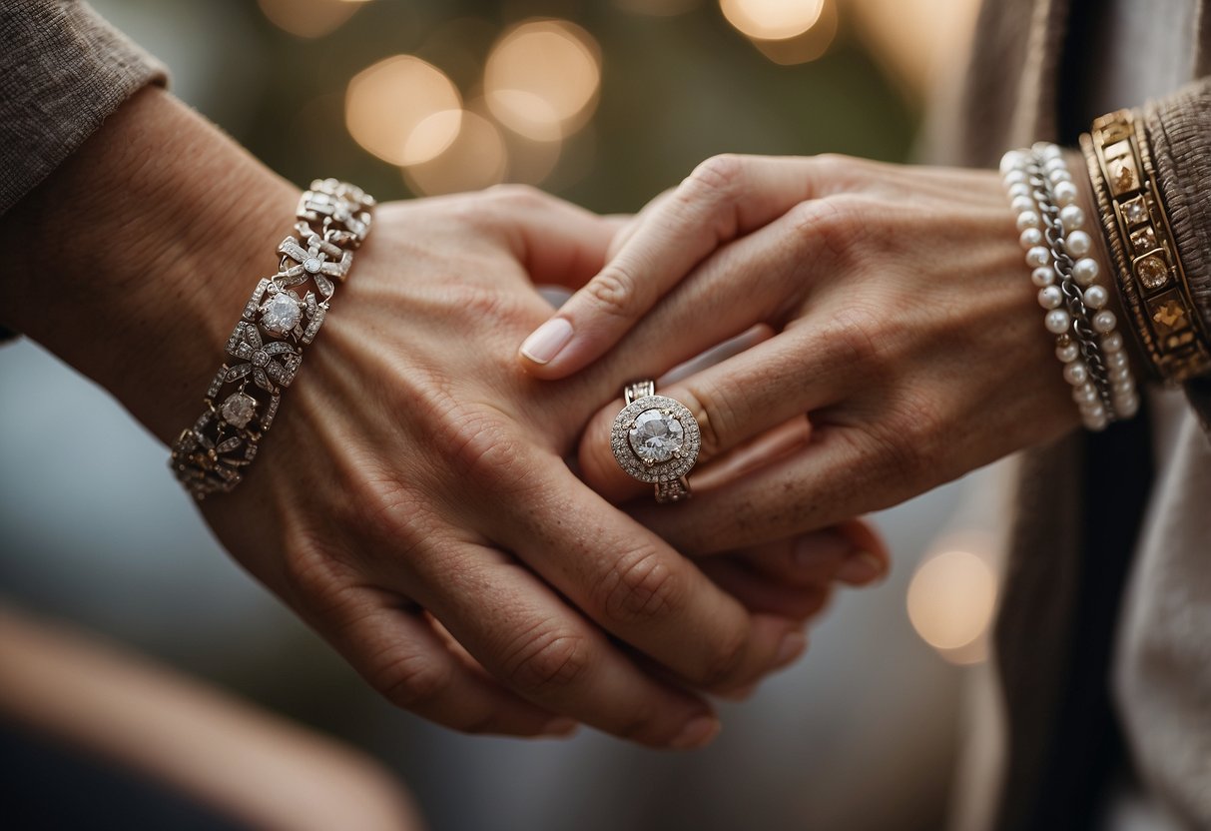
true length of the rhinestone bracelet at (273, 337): 77 millimeters
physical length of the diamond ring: 27 millimeters
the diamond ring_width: 19 millimeters
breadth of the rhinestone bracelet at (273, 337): 15 millimeters
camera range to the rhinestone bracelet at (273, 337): 244 millimeters
